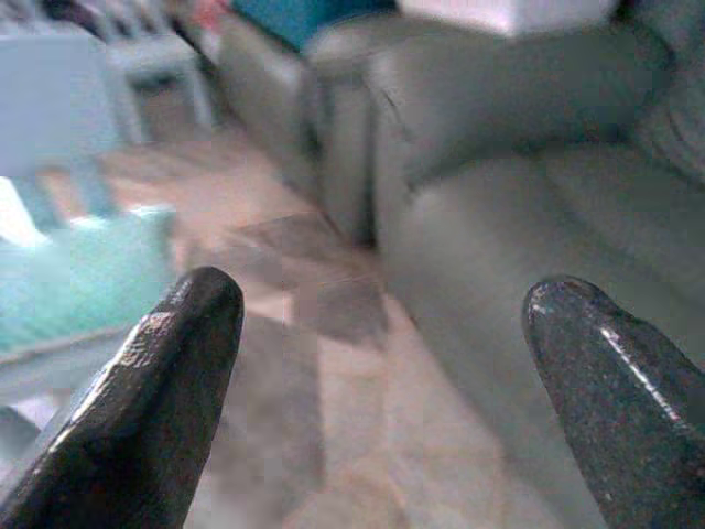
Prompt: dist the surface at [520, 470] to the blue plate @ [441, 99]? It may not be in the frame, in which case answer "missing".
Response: missing

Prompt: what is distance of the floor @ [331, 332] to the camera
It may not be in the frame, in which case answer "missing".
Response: 41.0 inches

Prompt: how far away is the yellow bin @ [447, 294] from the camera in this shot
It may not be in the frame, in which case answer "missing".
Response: missing

